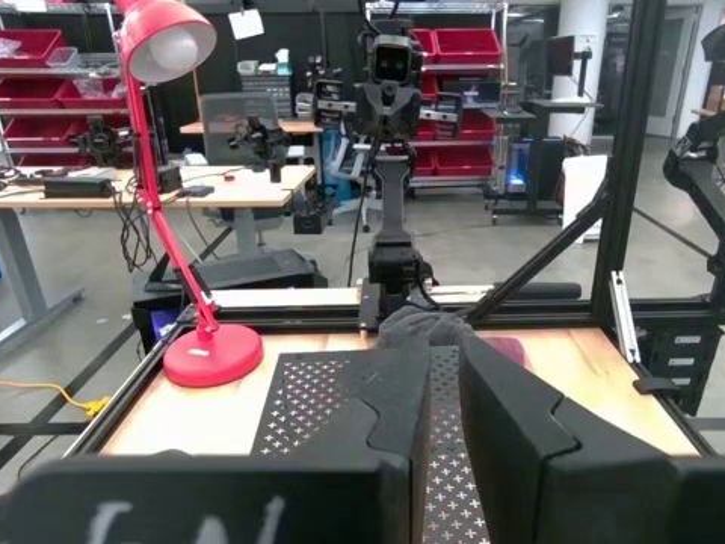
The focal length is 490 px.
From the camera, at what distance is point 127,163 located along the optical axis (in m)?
2.659

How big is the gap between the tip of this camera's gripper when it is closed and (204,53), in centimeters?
67.5

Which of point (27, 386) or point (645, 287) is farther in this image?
point (645, 287)

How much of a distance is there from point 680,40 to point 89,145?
5159 mm

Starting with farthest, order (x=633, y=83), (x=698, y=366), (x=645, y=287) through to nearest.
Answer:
(x=645, y=287) > (x=698, y=366) > (x=633, y=83)

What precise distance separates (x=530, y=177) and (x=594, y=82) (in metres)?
1.117

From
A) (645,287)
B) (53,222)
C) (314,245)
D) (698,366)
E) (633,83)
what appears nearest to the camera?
(633,83)

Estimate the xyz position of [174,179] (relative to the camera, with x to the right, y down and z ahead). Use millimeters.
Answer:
(-773, -385, 2095)

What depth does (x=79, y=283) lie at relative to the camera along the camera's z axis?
10.967ft

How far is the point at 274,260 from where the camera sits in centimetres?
162.9

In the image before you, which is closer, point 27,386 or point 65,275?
point 27,386

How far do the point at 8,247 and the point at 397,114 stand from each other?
108.63 inches

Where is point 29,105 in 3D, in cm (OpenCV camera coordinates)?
(-238.6, -120.1, 370.9)

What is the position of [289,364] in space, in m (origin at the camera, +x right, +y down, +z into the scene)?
(-0.110, 0.143, 0.761)

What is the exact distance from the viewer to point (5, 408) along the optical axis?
218.8cm

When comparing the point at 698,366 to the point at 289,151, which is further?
the point at 289,151

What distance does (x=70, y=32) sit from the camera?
3.870 metres

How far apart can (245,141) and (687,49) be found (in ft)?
14.842

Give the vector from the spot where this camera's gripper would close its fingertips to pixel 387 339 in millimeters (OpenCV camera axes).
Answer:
(21, 84, 647)

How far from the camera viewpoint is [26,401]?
2235 mm

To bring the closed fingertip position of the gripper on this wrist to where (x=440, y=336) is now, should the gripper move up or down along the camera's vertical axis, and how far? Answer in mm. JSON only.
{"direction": "down", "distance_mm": 78}

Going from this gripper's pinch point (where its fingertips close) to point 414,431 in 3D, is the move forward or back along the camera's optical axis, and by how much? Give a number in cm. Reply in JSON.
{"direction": "back", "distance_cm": 4.3}

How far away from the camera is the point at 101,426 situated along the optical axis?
646 millimetres

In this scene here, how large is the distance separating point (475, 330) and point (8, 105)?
418.1 cm

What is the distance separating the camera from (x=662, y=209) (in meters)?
4.161

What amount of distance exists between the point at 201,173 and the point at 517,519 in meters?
2.491

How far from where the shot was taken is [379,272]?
81.0 cm
